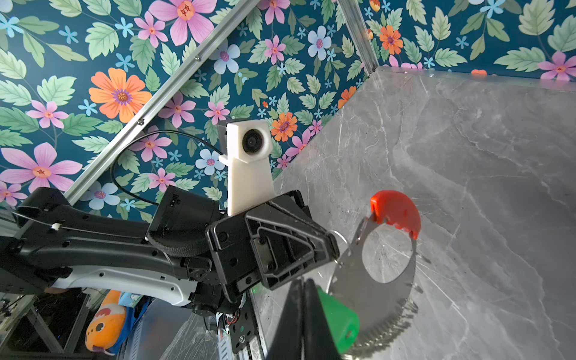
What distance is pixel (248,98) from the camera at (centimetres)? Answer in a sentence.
Measured from the camera, pixel (248,98) is 63.2 centimetres away.
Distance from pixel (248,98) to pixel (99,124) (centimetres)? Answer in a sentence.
From pixel (99,124) to pixel (248,98) it is 37.8 centimetres.
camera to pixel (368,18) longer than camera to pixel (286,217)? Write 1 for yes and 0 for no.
1
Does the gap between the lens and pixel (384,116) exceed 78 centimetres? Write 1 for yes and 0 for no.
0
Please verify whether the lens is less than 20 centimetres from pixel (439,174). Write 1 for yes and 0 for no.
0
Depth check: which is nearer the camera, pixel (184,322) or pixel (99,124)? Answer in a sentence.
Checking pixel (184,322) against pixel (99,124), the one with less depth is pixel (99,124).
